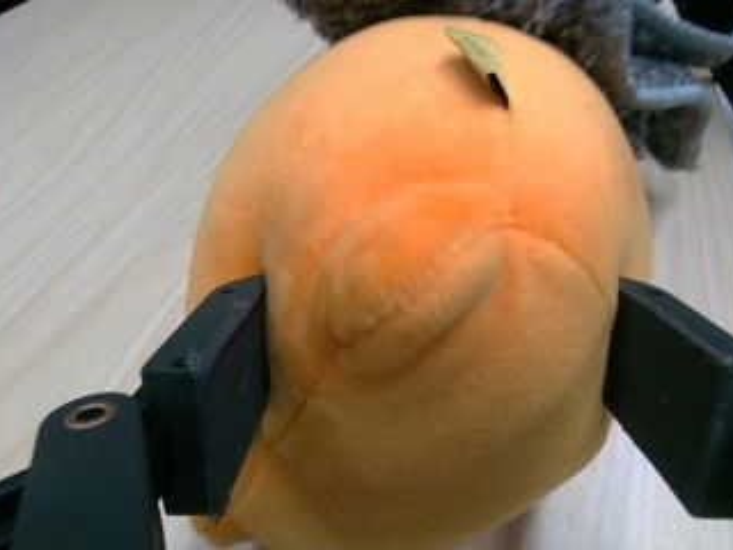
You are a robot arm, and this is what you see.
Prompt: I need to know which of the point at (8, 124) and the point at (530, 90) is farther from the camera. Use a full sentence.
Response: Seen from the camera, of the point at (8, 124) and the point at (530, 90) the further one is the point at (8, 124).

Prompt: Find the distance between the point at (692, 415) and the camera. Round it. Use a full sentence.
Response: Measured from the camera, the point at (692, 415) is 7 cm away.

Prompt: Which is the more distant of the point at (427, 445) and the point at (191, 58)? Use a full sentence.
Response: Between the point at (427, 445) and the point at (191, 58), the object deeper in the scene is the point at (191, 58).

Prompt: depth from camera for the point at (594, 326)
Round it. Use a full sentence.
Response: From the viewpoint of this photo, the point at (594, 326) is 8 cm away.

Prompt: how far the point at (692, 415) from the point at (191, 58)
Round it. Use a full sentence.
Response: The real-world distance between the point at (692, 415) and the point at (191, 58) is approximately 39 cm.

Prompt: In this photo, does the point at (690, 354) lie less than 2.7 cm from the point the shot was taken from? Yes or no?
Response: no

